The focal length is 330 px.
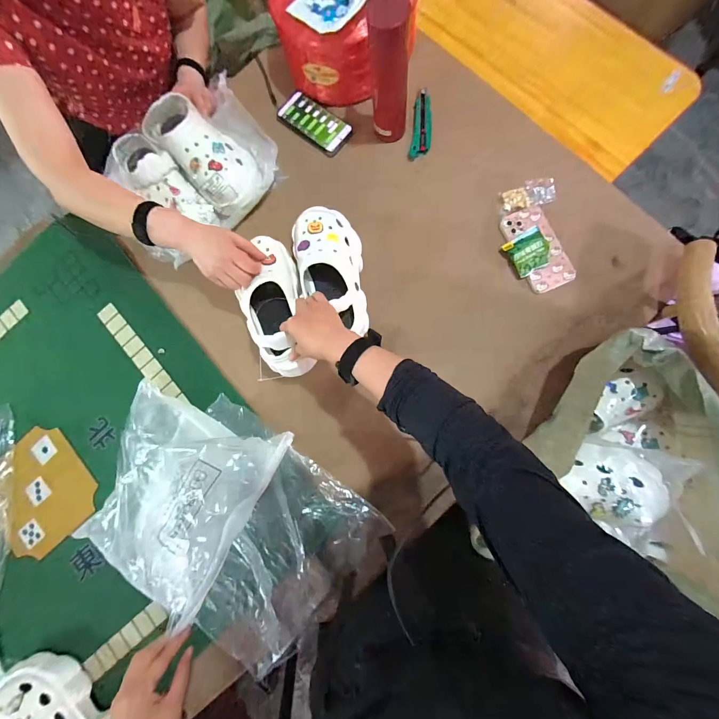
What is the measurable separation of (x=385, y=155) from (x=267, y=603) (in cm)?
86.5

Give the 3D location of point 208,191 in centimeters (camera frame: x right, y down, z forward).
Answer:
(-28.6, -31.9, 61.9)

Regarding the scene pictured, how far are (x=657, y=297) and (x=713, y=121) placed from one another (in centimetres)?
105.3

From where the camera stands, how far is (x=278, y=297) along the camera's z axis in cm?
54.1

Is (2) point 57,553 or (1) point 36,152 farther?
(2) point 57,553

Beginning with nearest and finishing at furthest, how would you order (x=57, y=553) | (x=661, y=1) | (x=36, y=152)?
(x=36, y=152) < (x=57, y=553) < (x=661, y=1)

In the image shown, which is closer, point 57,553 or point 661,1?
point 57,553

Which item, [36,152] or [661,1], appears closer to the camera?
[36,152]

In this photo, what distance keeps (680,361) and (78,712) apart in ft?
3.689

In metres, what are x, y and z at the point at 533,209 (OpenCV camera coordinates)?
(0.324, -0.280, 0.609)

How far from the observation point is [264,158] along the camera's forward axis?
25.33 inches

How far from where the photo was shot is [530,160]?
63.7 cm

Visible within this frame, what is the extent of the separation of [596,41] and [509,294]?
521mm

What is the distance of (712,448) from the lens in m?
0.505

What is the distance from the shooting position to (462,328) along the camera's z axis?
0.618m

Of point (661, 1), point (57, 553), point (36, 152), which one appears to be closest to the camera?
point (36, 152)

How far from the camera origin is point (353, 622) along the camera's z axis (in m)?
0.558

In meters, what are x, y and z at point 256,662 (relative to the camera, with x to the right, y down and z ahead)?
(-0.171, 0.504, 0.541)

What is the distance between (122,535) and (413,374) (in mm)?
560

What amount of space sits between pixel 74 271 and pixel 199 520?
22.97 inches

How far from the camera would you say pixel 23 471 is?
0.632m

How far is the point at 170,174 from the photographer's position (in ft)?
1.985

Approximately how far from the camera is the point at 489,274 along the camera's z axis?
605mm
